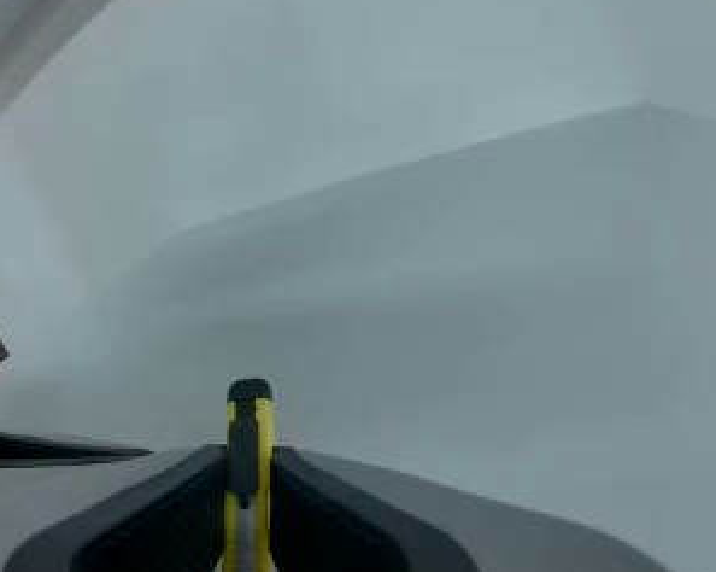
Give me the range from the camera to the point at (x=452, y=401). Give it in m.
It's roughly 0.18 metres from the lens.
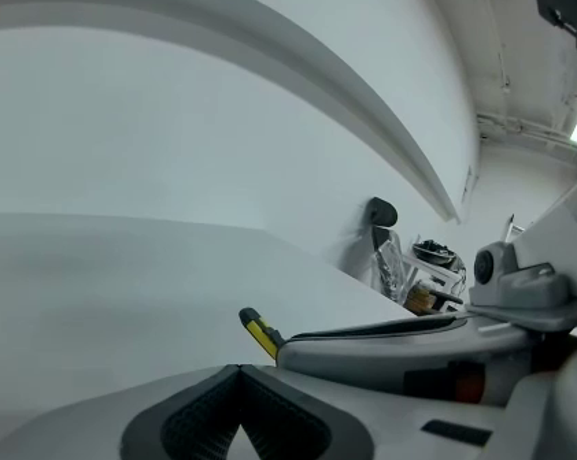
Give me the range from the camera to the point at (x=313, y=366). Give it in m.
It's roughly 0.08 metres from the lens.
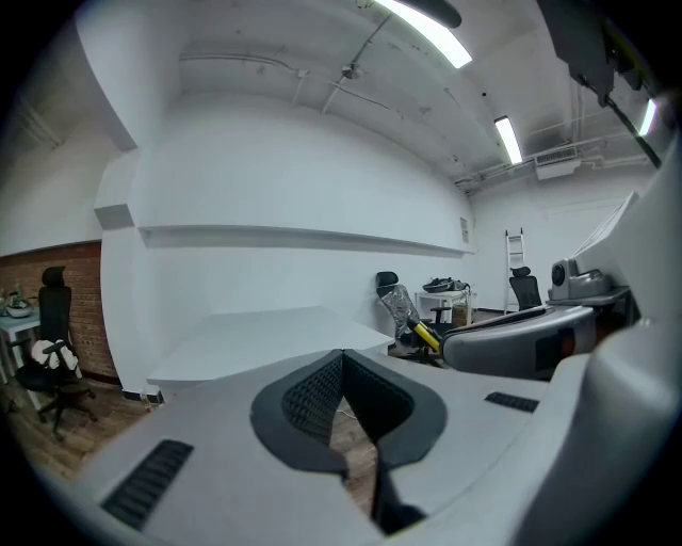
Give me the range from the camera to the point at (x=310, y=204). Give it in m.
It's roughly 1.43 metres from the lens.
